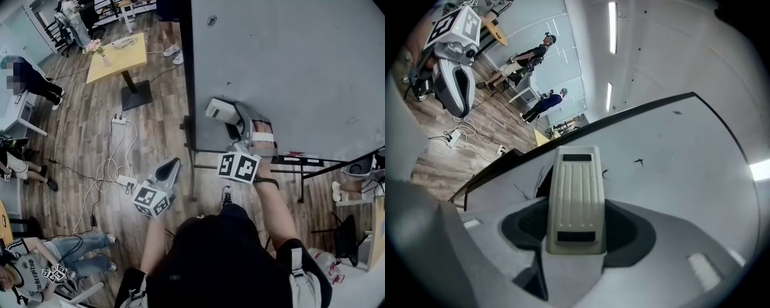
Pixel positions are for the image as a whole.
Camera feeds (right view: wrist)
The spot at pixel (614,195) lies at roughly 10.8 cm from the camera.
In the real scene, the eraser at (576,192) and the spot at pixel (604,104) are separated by 555.2 cm, point to point.
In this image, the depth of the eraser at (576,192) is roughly 8.5 cm.
